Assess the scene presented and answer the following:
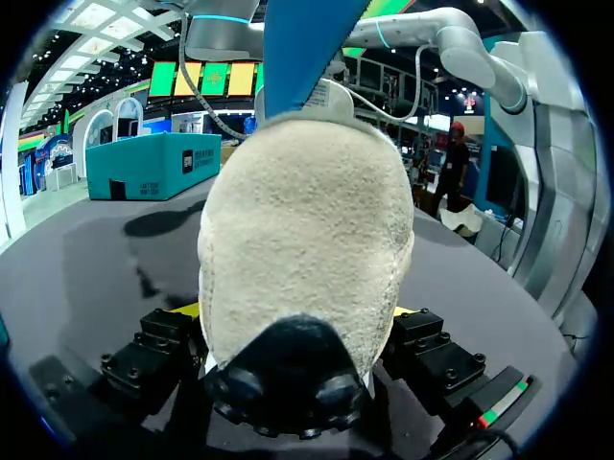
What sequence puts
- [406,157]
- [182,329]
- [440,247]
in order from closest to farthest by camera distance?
[182,329] < [440,247] < [406,157]

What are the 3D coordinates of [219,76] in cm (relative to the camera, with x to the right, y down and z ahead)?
(-255.7, -483.8, 467.1)

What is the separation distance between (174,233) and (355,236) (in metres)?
0.255

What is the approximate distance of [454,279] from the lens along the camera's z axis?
0.189 meters

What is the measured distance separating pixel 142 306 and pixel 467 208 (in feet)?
8.510

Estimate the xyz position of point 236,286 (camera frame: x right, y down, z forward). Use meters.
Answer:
(-0.017, 0.015, 0.051)

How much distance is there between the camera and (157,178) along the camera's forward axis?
1.069 feet

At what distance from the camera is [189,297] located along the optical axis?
13.9 cm

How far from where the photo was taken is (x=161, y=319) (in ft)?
0.199

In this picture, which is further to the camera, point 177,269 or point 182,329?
point 177,269

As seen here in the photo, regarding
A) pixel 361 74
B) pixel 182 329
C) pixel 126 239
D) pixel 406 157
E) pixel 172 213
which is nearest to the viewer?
pixel 182 329

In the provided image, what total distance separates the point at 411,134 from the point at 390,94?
0.624 meters

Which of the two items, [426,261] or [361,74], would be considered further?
[361,74]

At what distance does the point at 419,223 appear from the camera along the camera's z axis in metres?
0.371

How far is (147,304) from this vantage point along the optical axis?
119 mm

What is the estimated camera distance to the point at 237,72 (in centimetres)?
470.9

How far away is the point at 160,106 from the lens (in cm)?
456.2

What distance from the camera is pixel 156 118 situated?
471.7cm

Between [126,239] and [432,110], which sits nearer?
[126,239]

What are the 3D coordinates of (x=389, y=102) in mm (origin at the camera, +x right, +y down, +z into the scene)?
(1064, -1512, 1892)

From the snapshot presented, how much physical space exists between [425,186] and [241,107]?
5489mm

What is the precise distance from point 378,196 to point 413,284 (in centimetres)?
17.3

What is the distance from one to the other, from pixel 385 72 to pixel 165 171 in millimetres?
2574
